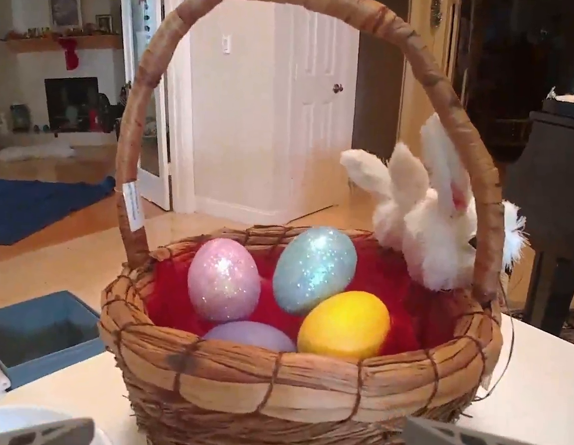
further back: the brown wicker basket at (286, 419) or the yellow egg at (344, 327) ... the yellow egg
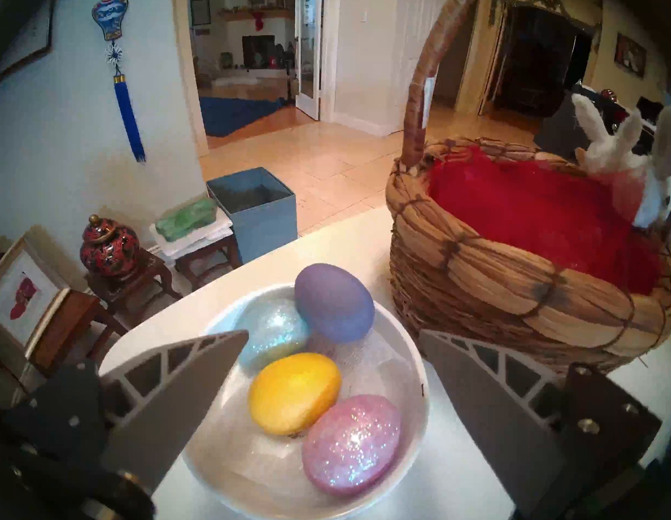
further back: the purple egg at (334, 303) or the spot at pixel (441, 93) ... the spot at pixel (441, 93)
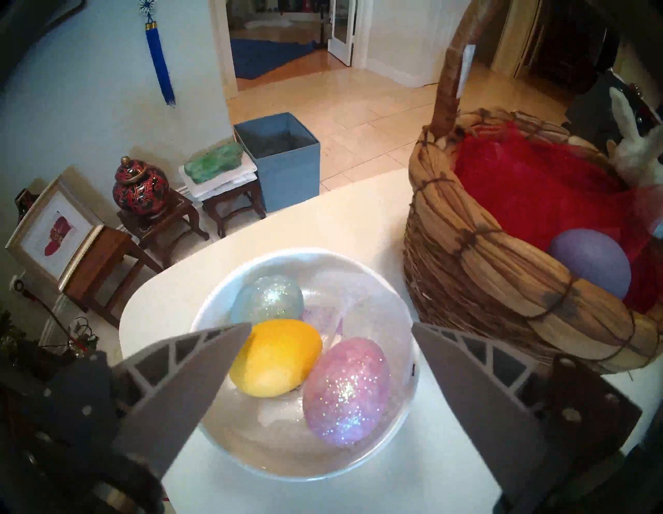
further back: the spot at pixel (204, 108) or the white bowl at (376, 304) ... the spot at pixel (204, 108)
